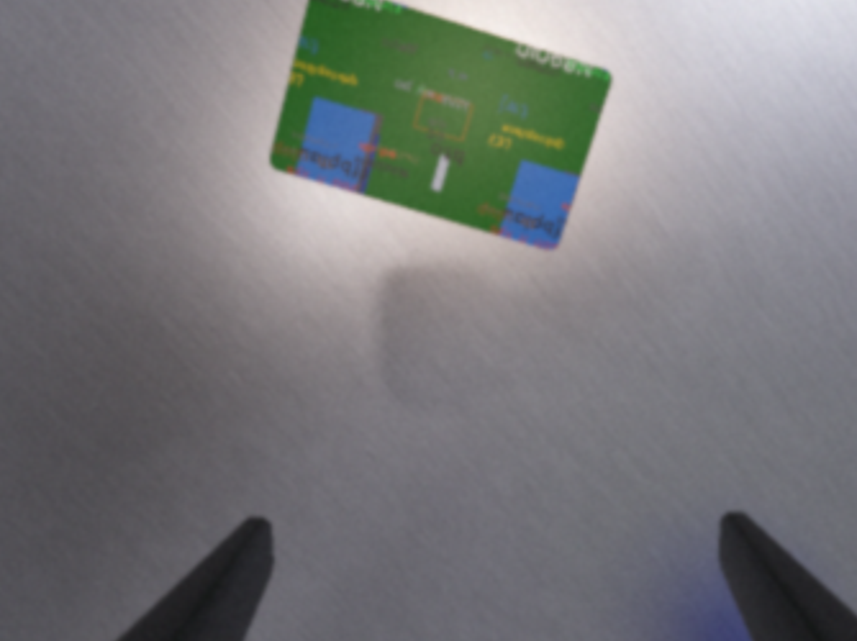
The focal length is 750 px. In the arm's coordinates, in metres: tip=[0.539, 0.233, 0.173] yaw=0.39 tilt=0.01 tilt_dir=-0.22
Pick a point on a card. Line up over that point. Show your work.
Card: at (437, 116)
Spot straight below the gripper: (492, 383)
Offset right in the picture ≈ -0.015 m
Offset up in the picture ≈ 0.080 m
Picture right, in the arm's axes = (cos(yaw), sin(yaw)) = (cos(0.39), sin(0.39)) = (0.925, 0.380)
Picture up, in the arm's axes = (-sin(yaw), cos(yaw)) = (-0.380, 0.925)
Move = offset right × picture right + offset up × picture up = -0.015 × (0.925, 0.380) + 0.080 × (-0.380, 0.925) = (-0.044, 0.068) m
New position = tip + move = (0.539, 0.233) + (-0.044, 0.068) = (0.495, 0.301) m
Length of the move = √((-0.044)² + 0.068²) = 0.081 m
Lined up before moving (within 0.02 m)? 0.081 ≥ 0.02, so no
